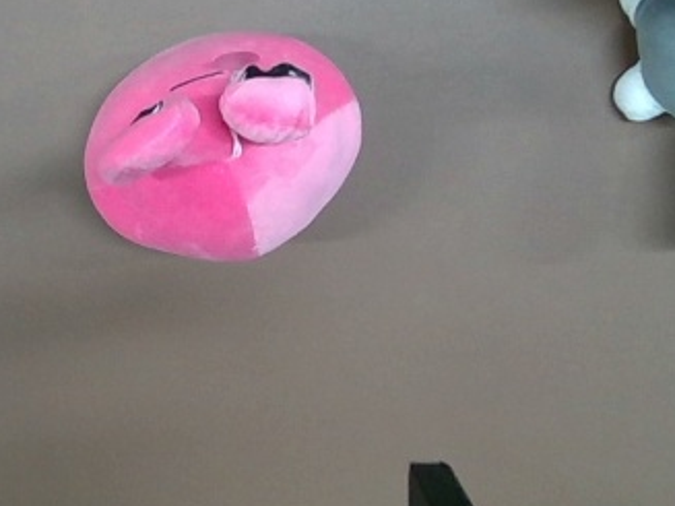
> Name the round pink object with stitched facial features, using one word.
Plushie
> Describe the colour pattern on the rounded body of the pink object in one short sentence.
It is mostly bright pink with a lighter pink section on one side.
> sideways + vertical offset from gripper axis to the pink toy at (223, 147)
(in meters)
right: 0.011, up: 0.049
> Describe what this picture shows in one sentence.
A round pink plush toy lies on a plain grey-brown surface, with part of a grey and white object at the upper right and a dark gripper tip at the bottom edge.
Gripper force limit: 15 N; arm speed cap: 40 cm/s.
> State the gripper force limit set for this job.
15 N
